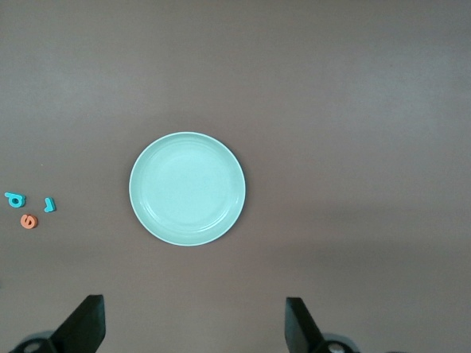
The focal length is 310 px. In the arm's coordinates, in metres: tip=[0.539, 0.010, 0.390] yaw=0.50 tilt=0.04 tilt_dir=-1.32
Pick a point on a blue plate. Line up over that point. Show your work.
Blue plate: pixel (187, 179)
Spot straight below the gripper: (212, 192)
Gap right in the image ≈ -0.043 m
Gap up in the image ≈ 0.023 m
Image right, in the arm's axes = (cos(yaw), sin(yaw)) = (cos(0.50), sin(0.50)) = (0.878, 0.479)
Image up, in the arm's axes = (-sin(yaw), cos(yaw)) = (-0.479, 0.878)
Move = gap right × image right + gap up × image up = -0.043 × (0.878, 0.479) + 0.023 × (-0.479, 0.878) = (-0.049, 0.000) m
Goal = tip + move = (0.539, 0.010) + (-0.049, 0.000) = (0.490, 0.010) m
Distance to move = √((-0.049)² + 0.000²) = 0.049 m
Lined up before moving (within 0.02 m)? 0.049 ≥ 0.02, so no
